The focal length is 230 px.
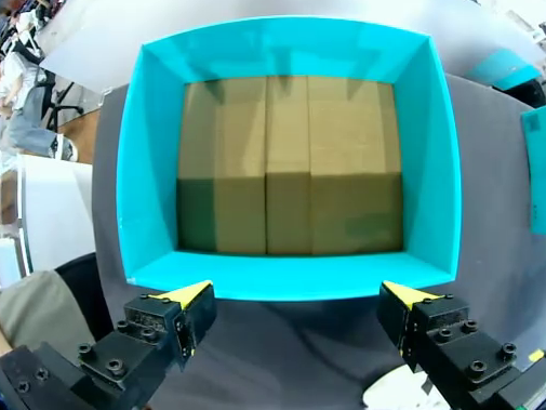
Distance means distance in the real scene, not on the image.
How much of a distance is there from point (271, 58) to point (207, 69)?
10.4cm

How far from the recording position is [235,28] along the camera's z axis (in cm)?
21.2

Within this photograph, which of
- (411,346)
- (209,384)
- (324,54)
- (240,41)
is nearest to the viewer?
(411,346)

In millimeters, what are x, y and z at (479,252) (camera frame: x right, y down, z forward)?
(398, 99, 304)

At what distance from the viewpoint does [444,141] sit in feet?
0.633

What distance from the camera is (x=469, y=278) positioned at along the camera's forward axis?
0.308m

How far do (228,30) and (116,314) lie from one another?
566 mm

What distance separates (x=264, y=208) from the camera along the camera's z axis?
0.333m

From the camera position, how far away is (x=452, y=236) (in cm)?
18.6

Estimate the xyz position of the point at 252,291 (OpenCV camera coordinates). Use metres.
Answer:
(-0.021, 0.082, 0.207)

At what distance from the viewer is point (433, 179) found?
22.6 cm

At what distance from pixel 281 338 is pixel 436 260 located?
0.902 ft

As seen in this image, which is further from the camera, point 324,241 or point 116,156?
point 116,156

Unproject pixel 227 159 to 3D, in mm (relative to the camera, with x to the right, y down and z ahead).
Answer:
(-69, -68, 337)

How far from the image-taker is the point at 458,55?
0.696 meters

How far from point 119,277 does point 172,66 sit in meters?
0.399

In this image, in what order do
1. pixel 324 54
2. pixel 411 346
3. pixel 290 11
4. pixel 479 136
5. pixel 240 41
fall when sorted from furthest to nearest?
pixel 290 11, pixel 479 136, pixel 324 54, pixel 240 41, pixel 411 346

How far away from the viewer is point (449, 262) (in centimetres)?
18.8

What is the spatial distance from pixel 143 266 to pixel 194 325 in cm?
21.1

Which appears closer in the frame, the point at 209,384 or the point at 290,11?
the point at 209,384

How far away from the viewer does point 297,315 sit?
0.342 m

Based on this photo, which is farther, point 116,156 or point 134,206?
point 116,156

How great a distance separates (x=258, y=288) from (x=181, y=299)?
0.139 m
